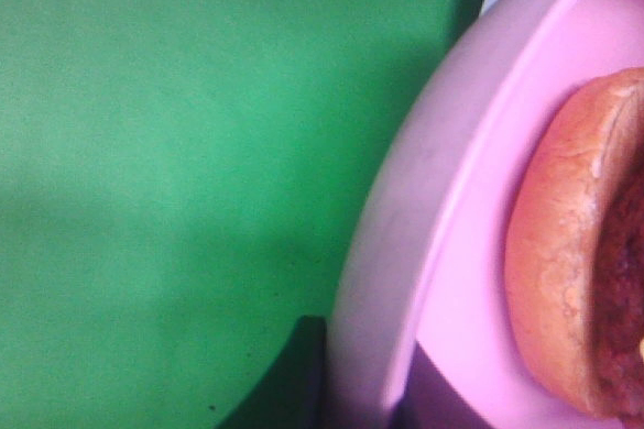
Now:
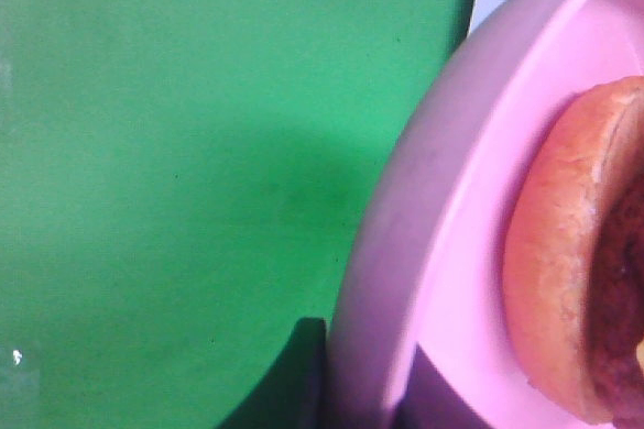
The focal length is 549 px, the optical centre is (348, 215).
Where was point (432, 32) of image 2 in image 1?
hidden
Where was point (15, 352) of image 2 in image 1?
out of view
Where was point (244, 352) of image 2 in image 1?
out of view
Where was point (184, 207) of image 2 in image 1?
out of view
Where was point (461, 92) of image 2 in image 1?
moved
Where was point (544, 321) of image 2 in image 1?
moved
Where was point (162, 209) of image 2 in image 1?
out of view
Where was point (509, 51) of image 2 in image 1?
moved
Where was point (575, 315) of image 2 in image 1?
moved
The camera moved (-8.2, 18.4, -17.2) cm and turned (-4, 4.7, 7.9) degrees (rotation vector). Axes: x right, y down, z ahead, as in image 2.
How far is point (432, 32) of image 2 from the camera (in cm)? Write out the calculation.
In image 1: hidden, so can't triangulate
Estimated depth ≈ 39.4 cm
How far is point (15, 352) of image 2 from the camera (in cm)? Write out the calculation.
In image 1: out of view, so can't triangulate
Estimated depth ≈ 24.3 cm
